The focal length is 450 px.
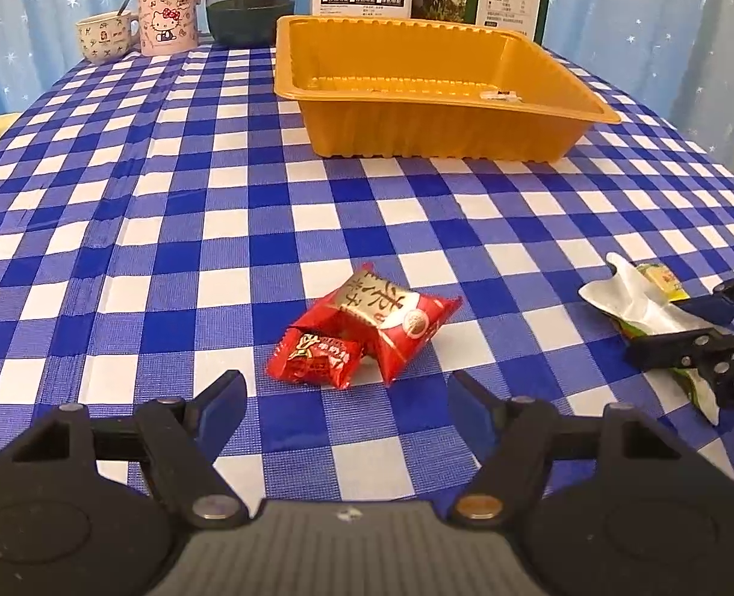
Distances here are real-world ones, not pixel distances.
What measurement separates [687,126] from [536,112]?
0.95 meters

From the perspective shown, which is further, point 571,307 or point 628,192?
point 628,192

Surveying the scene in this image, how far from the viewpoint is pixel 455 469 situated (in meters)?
0.17

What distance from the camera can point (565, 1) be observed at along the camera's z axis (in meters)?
0.71

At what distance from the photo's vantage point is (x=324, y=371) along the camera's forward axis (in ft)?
0.60

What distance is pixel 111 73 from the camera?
462mm

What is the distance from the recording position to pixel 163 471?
68 millimetres

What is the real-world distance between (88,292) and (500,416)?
0.724 feet

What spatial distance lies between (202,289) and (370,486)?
13.4 cm

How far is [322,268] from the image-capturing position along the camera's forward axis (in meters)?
0.25

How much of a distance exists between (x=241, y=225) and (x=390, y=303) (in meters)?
0.12

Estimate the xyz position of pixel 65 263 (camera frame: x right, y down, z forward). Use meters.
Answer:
(-0.183, -0.018, 0.229)

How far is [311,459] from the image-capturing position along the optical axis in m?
0.17

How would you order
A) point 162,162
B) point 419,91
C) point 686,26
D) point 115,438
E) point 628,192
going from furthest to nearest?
point 686,26 → point 419,91 → point 628,192 → point 162,162 → point 115,438

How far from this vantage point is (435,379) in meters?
0.20

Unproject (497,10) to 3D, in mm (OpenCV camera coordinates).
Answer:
(166, -352, 458)

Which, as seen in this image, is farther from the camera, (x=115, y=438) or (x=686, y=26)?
(x=686, y=26)

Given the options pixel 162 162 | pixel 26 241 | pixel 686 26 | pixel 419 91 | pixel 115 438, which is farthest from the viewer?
pixel 686 26

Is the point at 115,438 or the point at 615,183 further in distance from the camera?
the point at 615,183

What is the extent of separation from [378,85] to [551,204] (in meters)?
0.23

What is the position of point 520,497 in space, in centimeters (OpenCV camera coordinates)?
(2.5, 3.2, 6.4)

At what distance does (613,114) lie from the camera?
0.31 m

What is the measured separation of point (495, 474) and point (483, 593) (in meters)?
0.03
